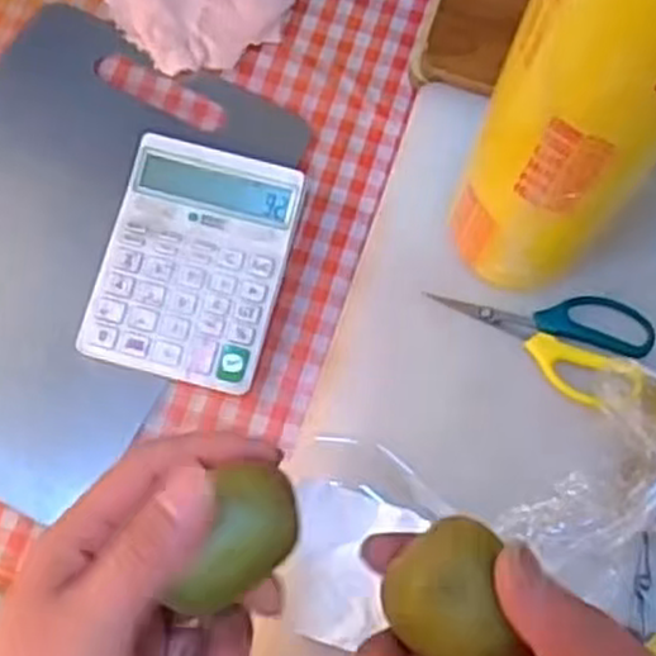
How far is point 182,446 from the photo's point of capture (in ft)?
1.094

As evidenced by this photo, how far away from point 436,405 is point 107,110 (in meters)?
0.331

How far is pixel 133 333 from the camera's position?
2.117 feet

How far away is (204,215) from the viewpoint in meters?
0.667

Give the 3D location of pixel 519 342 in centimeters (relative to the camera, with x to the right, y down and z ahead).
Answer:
(12.9, 1.0, 64.3)

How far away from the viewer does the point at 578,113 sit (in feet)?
1.479

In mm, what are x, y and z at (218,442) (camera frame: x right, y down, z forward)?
(-39, 41, 339)

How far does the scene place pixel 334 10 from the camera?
0.752 metres

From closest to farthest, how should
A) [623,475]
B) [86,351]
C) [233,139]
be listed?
[623,475]
[86,351]
[233,139]

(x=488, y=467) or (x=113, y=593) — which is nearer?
(x=113, y=593)

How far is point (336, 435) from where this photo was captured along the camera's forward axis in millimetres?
623

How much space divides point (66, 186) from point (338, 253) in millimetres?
203

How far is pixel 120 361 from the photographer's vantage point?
2.109 ft

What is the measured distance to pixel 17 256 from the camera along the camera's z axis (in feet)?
2.193

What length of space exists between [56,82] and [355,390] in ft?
1.077

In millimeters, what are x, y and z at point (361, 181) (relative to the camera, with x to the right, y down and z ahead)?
(25, -109, 708)

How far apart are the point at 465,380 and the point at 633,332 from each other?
119 millimetres

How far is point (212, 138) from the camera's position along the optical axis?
0.717 metres

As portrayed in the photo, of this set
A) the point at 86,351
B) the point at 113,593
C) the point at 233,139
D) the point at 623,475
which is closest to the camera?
the point at 113,593

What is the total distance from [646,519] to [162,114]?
1.462 ft

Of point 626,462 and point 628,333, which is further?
point 628,333

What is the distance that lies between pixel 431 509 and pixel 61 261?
311 millimetres

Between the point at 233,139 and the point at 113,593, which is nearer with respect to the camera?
the point at 113,593
